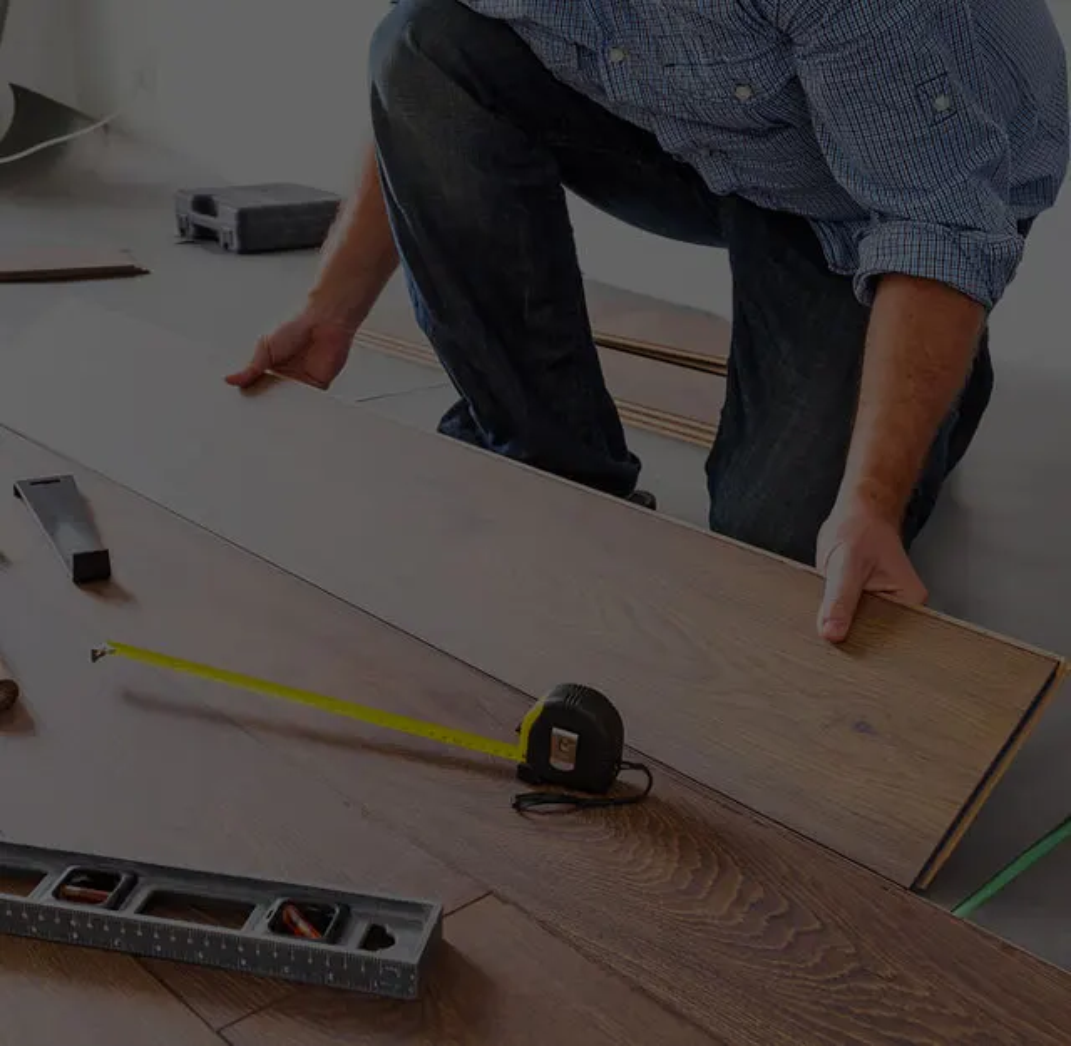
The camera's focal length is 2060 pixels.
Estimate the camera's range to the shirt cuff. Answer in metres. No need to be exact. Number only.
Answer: 1.7
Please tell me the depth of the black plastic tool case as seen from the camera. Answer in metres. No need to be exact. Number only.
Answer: 3.2
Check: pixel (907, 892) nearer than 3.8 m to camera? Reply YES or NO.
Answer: YES
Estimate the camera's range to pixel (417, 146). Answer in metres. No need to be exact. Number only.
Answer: 2.0
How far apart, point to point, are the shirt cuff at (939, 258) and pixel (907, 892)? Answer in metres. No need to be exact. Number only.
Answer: 0.5
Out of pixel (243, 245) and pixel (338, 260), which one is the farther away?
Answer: pixel (243, 245)
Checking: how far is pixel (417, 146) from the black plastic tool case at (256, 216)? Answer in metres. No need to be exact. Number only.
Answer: 1.3
